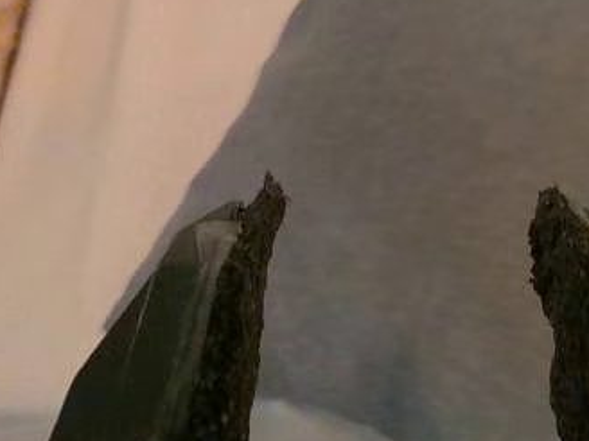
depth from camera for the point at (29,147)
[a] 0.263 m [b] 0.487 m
b

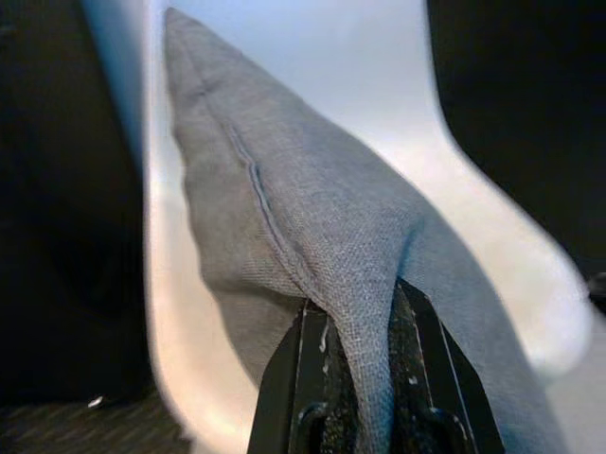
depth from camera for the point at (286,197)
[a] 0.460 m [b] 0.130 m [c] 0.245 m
b

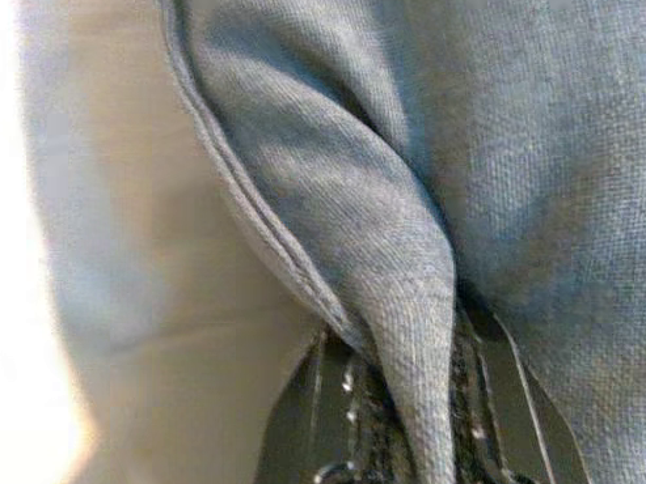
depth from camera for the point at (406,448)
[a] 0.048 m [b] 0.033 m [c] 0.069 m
c

